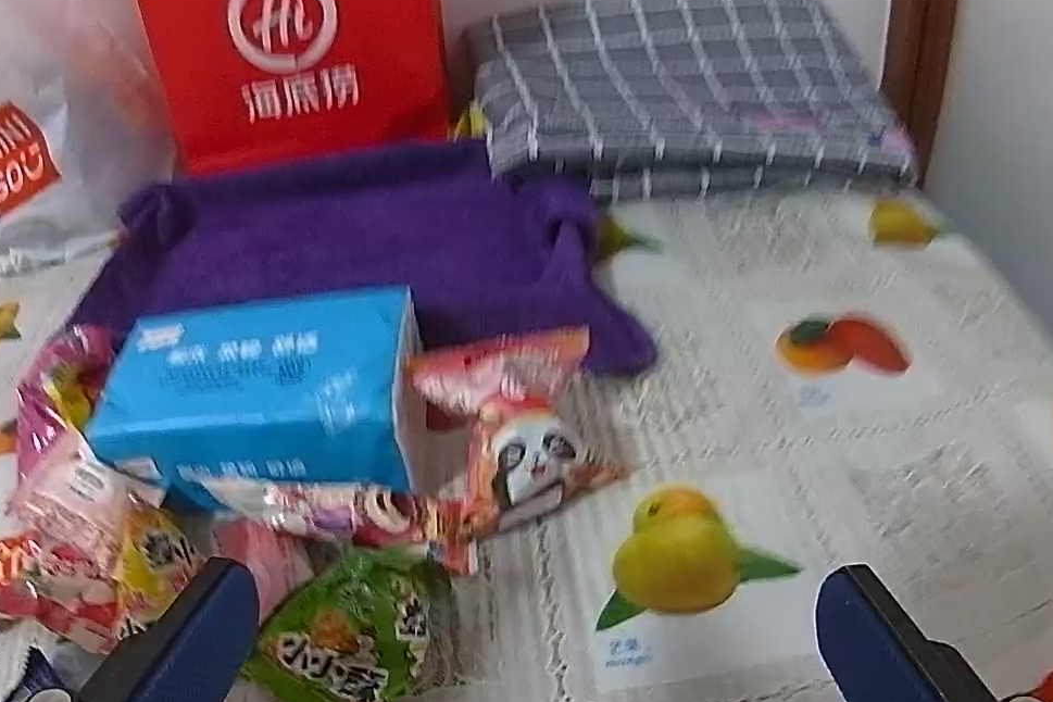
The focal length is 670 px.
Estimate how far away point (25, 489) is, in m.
0.252
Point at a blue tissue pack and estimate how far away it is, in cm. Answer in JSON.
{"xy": [290, 388], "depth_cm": 27.0}
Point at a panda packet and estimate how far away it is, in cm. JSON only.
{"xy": [531, 462], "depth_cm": 26.2}
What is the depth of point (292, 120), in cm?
47.9
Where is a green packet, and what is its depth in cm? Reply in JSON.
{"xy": [356, 639], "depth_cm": 20.5}
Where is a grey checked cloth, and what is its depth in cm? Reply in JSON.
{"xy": [730, 85], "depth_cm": 51.3}
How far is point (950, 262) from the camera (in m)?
0.414
